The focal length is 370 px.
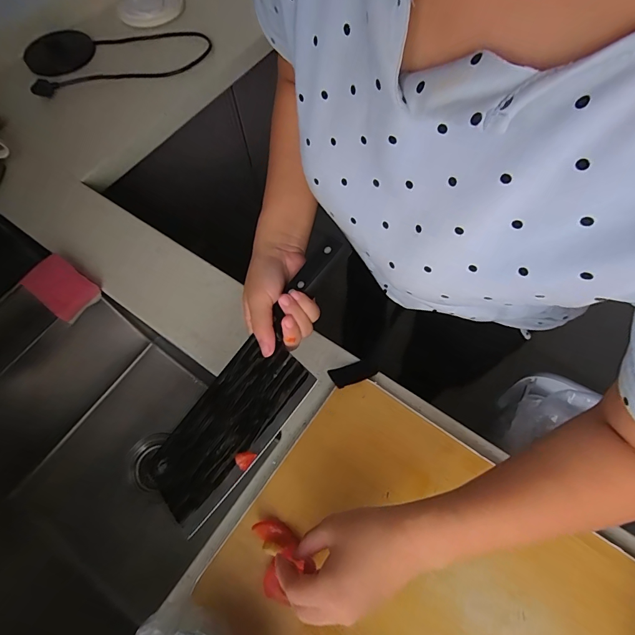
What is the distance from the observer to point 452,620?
1.139ft

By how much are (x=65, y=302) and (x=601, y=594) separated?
688 mm

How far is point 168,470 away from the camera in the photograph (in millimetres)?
353

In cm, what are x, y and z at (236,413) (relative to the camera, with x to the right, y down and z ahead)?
(-7.5, 9.0, 34.2)

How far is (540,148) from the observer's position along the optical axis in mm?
161

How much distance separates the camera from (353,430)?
0.43m

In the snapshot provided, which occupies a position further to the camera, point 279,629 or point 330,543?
point 279,629

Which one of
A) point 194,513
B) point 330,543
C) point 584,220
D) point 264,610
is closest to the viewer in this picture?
point 584,220

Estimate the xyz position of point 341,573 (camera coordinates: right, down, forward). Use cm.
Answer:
(1.7, 18.6, 26.8)

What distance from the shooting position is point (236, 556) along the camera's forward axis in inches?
15.05

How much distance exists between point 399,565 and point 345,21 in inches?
13.92

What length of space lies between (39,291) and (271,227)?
1.179ft

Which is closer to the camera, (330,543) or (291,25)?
(291,25)

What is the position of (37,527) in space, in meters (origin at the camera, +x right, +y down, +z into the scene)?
(-0.469, 0.352, 0.617)

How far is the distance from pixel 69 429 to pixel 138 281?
1.096 feet

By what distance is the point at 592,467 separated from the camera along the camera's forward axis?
0.846 feet

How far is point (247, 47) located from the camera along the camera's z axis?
2.585 feet

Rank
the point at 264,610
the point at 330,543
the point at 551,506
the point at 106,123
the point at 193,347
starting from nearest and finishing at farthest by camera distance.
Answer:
the point at 551,506 → the point at 330,543 → the point at 264,610 → the point at 193,347 → the point at 106,123

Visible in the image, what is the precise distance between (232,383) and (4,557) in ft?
1.82

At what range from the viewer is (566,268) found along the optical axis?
18.2 centimetres

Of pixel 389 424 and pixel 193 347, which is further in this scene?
pixel 193 347

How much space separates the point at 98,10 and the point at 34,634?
1247 mm

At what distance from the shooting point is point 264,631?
356 millimetres
